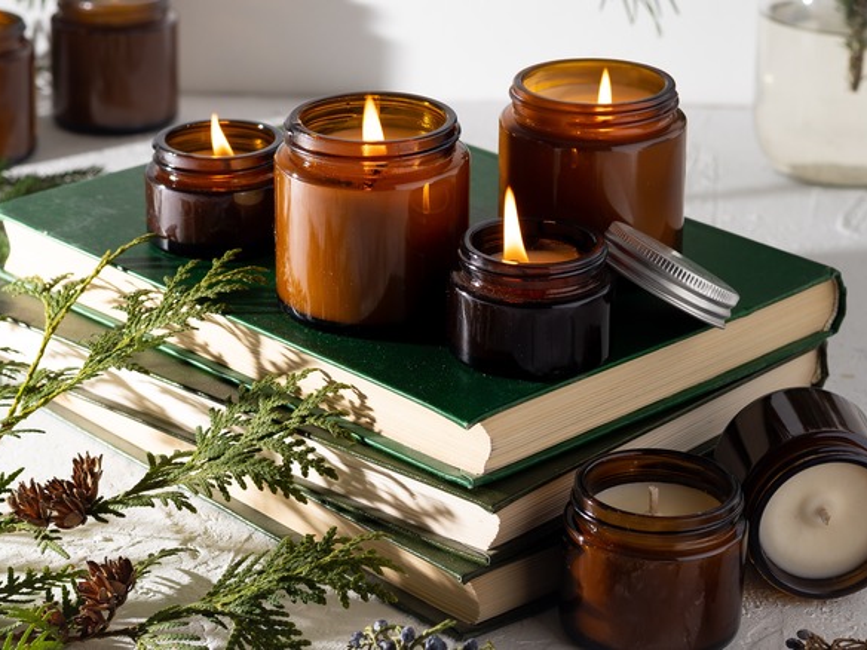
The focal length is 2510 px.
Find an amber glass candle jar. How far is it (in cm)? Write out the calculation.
Location: (370, 209)
Edges: (346, 325), (391, 94)
Size in the image = sqrt((391 - 346)^2 + (325 - 94)^2) = 235 px
Physical size ≈ 7.8 cm
Depth = focal length * physical size / size in the image = 2510 * 7.8 / 235 = 83.3 cm
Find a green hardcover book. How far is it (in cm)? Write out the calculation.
Location: (428, 376)
Edges: (6, 269), (820, 340)
Size in the image = sqrt((820 - 6)^2 + (340 - 269)^2) = 817 px
Physical size ≈ 27.7 cm
Depth = focal length * physical size / size in the image = 2510 * 27.7 / 817 = 85.1 cm
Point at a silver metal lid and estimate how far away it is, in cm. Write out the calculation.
Location: (668, 275)
Edges: (604, 235), (731, 312)
Size in the image = sqrt((731 - 604)^2 + (312 - 235)^2) = 149 px
Physical size ≈ 4.9 cm
Depth = focal length * physical size / size in the image = 2510 * 4.9 / 149 = 82.5 cm
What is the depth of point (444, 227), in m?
0.837
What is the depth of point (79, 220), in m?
0.939
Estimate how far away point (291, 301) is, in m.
0.851
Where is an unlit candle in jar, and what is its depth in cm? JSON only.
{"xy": [826, 520], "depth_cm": 81.5}
